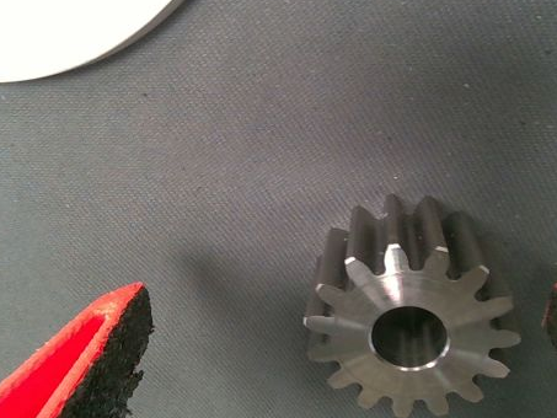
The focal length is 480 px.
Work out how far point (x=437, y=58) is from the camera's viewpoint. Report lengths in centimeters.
9.3
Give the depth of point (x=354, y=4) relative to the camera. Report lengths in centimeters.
9.2
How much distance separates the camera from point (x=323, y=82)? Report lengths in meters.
0.099
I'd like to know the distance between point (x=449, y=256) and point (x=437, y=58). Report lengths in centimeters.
4.0
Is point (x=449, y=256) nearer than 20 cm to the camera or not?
yes
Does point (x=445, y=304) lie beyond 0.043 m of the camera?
yes
